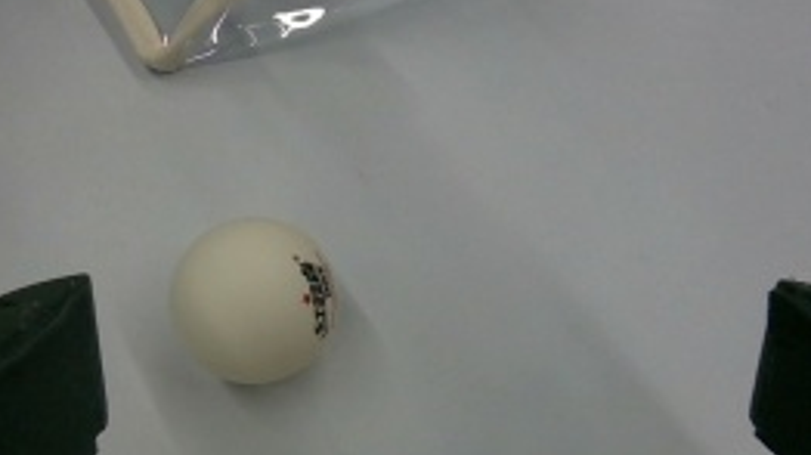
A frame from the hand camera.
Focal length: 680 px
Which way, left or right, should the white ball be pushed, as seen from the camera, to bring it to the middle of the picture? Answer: right
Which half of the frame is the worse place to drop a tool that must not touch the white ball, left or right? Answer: left
